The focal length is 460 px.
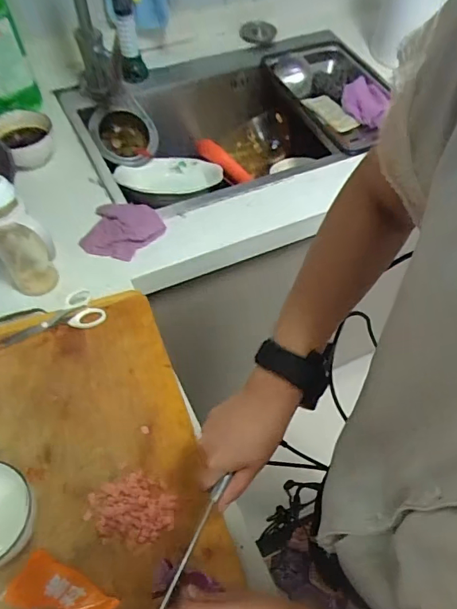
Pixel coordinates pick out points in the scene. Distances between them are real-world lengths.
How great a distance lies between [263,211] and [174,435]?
443 millimetres

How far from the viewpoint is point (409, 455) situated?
290 mm

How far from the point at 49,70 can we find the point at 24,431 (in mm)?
736

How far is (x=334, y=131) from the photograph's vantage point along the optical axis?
104.7 centimetres

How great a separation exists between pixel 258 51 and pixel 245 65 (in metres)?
0.064

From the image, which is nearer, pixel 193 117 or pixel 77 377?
pixel 77 377

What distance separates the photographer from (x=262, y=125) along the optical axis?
41.51 inches

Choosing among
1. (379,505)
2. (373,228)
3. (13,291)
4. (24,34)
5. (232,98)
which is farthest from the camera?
(232,98)

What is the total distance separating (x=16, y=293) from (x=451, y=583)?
690 mm

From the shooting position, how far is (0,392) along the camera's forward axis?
611mm

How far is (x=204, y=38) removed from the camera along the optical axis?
1071 millimetres

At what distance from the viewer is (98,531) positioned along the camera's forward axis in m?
0.483

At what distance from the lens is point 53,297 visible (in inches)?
28.87

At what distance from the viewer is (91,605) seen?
0.419 meters

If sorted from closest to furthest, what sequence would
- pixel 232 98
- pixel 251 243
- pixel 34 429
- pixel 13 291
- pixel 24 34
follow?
1. pixel 34 429
2. pixel 13 291
3. pixel 251 243
4. pixel 24 34
5. pixel 232 98

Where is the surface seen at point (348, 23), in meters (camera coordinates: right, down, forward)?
(0.292, -0.637, 1.218)

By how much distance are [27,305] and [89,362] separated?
165mm

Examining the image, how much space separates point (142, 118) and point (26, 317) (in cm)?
52.0

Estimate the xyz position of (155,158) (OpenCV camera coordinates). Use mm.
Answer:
(-139, -271, 1006)

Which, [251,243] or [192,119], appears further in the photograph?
[192,119]

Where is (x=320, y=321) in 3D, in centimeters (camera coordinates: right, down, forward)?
(8.5, 2.0, 41.6)

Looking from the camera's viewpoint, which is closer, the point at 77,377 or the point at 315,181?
the point at 77,377

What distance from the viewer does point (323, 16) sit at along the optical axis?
115.5 centimetres
